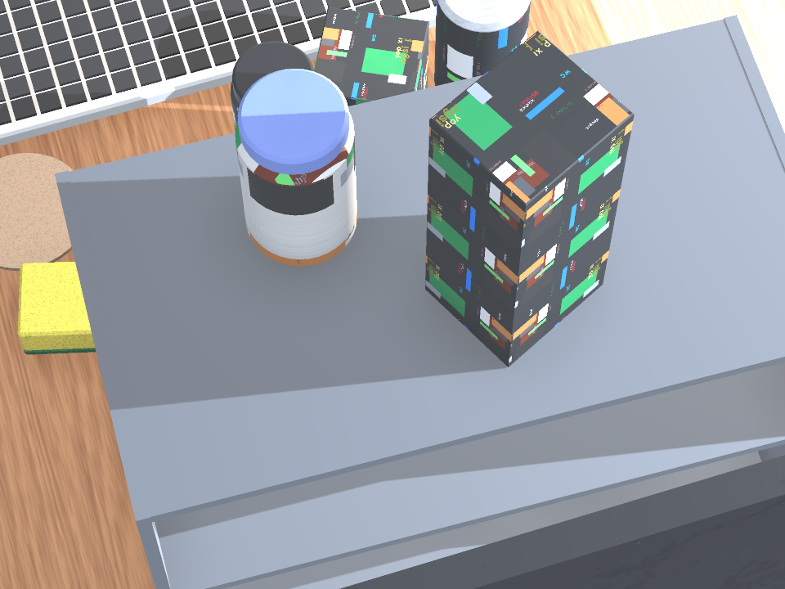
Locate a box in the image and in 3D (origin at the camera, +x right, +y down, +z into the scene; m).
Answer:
(523, 195), at (0.064, -0.048, 1.073)

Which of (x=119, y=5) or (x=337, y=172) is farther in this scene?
(x=119, y=5)

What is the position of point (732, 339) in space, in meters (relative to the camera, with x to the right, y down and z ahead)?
(0.192, 0.025, 1.248)

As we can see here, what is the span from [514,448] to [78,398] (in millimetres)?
340

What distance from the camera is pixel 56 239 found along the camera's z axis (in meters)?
1.585

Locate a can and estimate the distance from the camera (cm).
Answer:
(476, 36), 153.5 cm

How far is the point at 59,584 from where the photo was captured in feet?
4.834

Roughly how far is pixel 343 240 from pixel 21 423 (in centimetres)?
37.1

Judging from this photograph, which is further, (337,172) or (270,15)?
(270,15)

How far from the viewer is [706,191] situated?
1290mm

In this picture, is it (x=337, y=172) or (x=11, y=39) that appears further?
(x=11, y=39)

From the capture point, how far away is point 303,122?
3.845ft

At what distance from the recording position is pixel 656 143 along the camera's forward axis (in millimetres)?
1305

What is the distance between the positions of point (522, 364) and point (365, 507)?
0.165 metres

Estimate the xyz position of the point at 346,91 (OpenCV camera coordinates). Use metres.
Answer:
(-0.030, -0.131, 1.423)

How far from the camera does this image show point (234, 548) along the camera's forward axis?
133.4 centimetres

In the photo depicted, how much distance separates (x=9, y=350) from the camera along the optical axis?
155.1cm

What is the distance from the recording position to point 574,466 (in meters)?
1.357

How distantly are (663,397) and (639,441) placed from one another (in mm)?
34
